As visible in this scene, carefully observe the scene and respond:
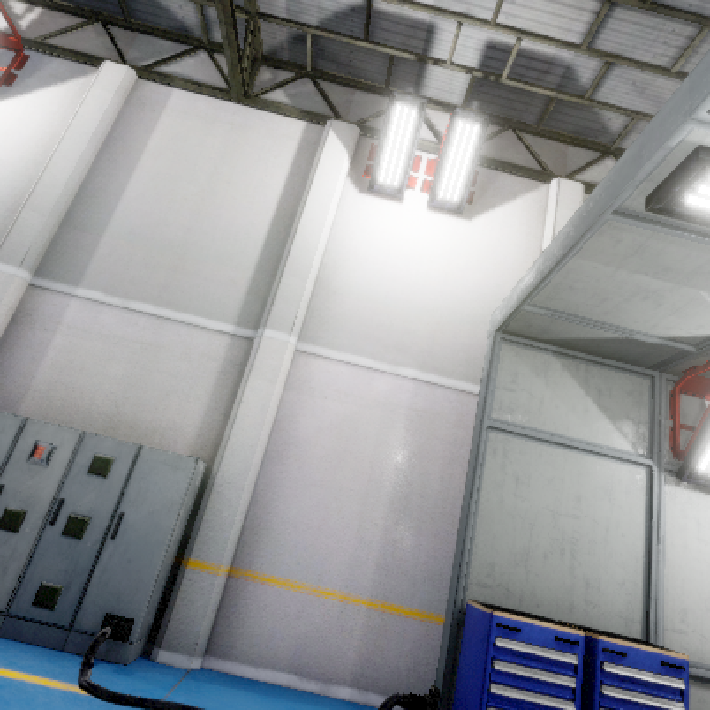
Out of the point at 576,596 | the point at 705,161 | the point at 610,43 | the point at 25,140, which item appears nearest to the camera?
the point at 705,161

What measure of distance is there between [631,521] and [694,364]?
1.87 m

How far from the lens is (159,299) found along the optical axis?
27.5ft

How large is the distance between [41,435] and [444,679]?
207 inches

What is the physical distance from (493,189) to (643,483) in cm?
535

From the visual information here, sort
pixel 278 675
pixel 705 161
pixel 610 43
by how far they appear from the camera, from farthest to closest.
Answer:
pixel 610 43 → pixel 278 675 → pixel 705 161

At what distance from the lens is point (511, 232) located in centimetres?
911

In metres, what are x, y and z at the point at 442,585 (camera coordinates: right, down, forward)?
(1.15, 2.91, 7.56)

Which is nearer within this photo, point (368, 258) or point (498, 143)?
point (368, 258)

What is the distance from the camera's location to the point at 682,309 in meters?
5.07

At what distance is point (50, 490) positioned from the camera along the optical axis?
22.9ft

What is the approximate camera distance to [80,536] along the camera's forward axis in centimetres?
683

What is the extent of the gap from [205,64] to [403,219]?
15.0ft

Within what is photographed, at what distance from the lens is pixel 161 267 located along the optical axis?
28.0 ft

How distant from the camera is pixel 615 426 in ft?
20.6

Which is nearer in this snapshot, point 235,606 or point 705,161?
point 705,161

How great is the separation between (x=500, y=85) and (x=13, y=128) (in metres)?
7.99

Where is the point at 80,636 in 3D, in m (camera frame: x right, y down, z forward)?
(-2.91, 2.96, 6.61)

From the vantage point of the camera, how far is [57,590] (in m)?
6.67

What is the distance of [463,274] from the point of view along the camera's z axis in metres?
8.83

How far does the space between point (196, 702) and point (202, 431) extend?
10.1ft

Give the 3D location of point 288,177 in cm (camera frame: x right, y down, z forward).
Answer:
(-107, -296, 911)

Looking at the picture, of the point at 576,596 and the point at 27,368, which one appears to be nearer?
the point at 576,596
